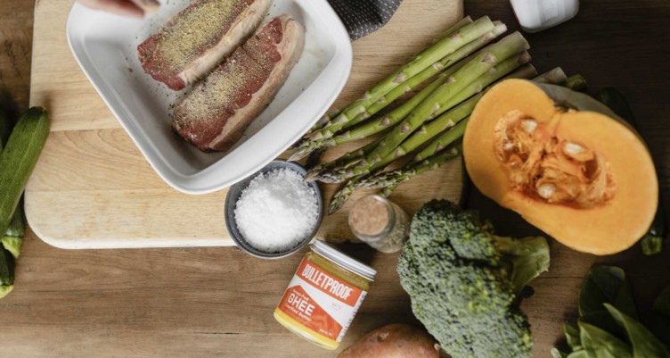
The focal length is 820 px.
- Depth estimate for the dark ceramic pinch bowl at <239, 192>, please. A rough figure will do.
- The depth is 29 in.
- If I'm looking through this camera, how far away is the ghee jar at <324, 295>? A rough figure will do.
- I'd say 28 in.
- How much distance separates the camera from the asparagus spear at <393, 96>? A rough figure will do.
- Looks like 28 in.
